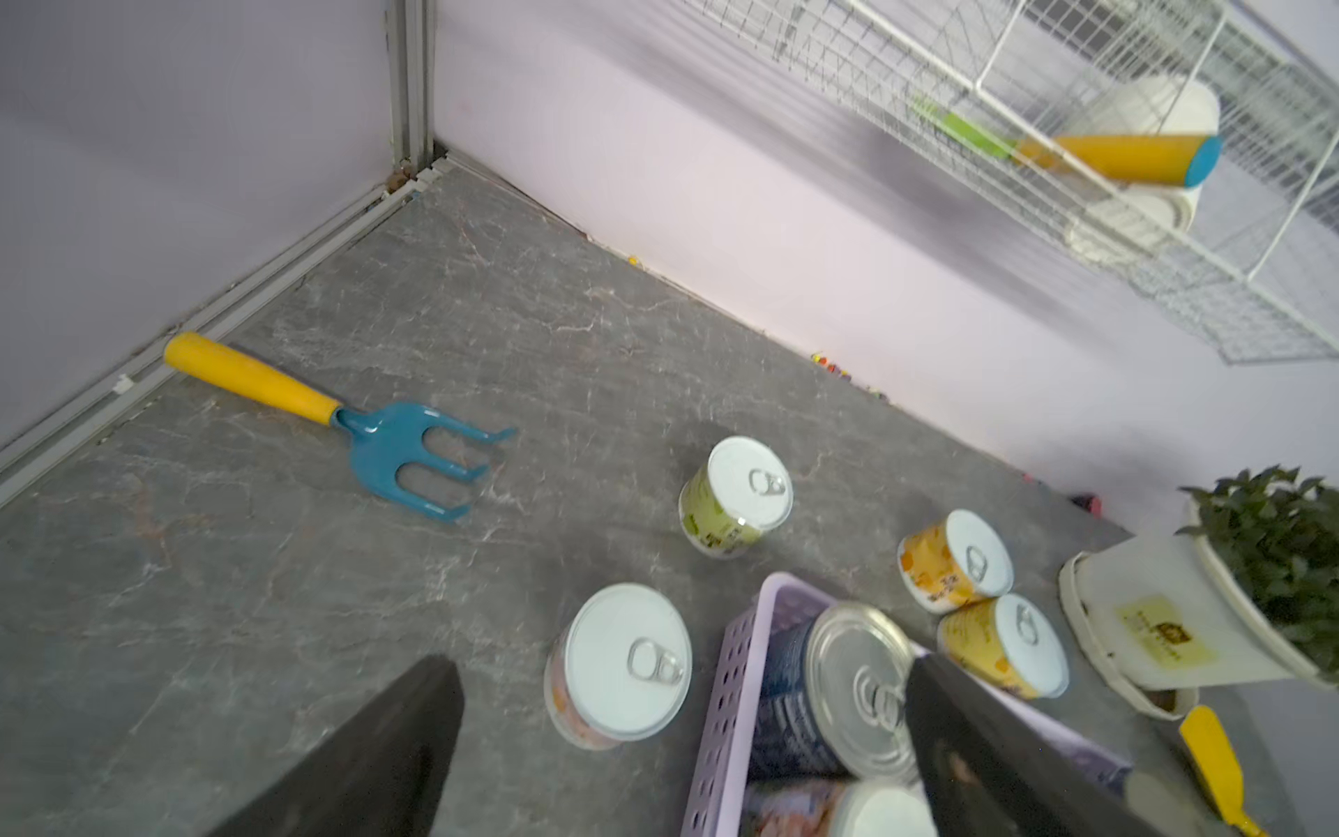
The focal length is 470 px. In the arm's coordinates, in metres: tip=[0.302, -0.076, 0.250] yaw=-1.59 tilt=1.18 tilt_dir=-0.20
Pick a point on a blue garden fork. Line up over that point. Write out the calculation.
Blue garden fork: pixel (388, 431)
Going straight down, the gripper lands at: (506, 766)
Gap right in the picture ≈ -0.123 m
Gap up in the picture ≈ 0.181 m
Picture right, in the arm's axes = (cos(yaw), sin(yaw)) = (cos(-1.59), sin(-1.59)) = (-0.019, -1.000)
Picture up, in the arm's axes = (-sin(yaw), cos(yaw)) = (1.000, -0.019)
Move = gap right × picture right + gap up × picture up = -0.123 × (-0.019, -1.000) + 0.181 × (1.000, -0.019) = (0.183, 0.120) m
Goal = tip + move = (0.302, -0.076) + (0.183, 0.120) = (0.485, 0.044) m
Distance to move = √(0.183² + 0.120²) = 0.219 m
Lined up to begin with (within 0.02 m)? 0.219 ≥ 0.02, so no
